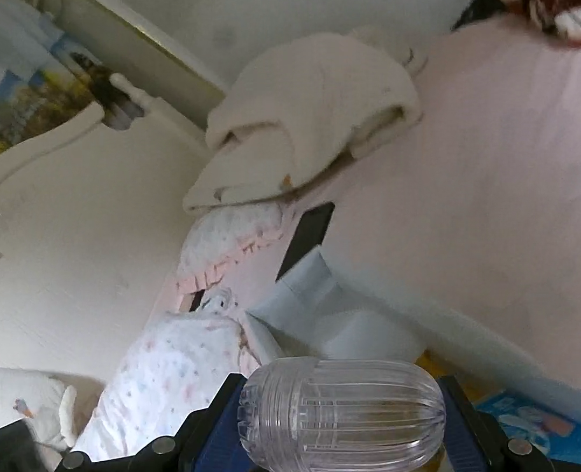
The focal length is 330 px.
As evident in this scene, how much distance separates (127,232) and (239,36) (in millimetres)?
726

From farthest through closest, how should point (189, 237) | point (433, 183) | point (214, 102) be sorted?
point (214, 102), point (189, 237), point (433, 183)

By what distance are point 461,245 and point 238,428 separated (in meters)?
0.301

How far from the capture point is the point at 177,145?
1.121 metres

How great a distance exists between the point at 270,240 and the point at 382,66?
422 mm

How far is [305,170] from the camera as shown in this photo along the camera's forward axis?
2.123 feet

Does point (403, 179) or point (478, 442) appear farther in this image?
point (403, 179)

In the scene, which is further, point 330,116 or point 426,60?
point 426,60

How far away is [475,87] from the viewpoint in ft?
1.588

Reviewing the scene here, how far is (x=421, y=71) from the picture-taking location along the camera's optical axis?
2.312 feet

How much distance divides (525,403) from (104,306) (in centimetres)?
84.5

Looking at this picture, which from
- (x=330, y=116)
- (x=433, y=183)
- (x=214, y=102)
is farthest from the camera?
(x=214, y=102)

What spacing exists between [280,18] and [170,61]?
42.7 centimetres

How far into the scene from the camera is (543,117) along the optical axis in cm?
31.8

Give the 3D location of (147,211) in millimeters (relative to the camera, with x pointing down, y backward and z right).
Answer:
(-85, -930, -427)

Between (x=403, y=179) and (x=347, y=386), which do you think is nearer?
(x=347, y=386)

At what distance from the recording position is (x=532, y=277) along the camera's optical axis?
0.742ft

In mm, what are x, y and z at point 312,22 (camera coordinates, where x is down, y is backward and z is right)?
(-694, -911, 38)

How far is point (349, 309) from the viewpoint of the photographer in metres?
0.346

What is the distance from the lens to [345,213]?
21.20 inches

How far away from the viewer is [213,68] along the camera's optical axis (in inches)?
43.00

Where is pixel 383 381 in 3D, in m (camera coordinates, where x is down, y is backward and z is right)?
(0.045, -0.092, 0.028)

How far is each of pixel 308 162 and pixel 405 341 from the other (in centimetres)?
43.8
